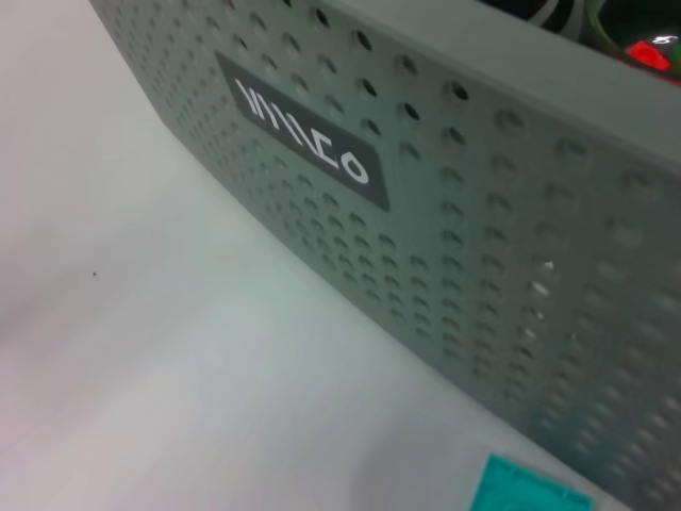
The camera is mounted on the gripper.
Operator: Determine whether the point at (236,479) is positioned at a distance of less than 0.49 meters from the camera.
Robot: yes
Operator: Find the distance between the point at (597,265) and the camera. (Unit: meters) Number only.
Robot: 0.105
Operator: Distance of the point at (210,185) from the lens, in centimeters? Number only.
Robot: 28.2
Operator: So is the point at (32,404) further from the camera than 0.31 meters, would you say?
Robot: no
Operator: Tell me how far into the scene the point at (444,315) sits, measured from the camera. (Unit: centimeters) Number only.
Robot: 16.9
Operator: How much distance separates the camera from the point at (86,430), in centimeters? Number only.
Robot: 23.3
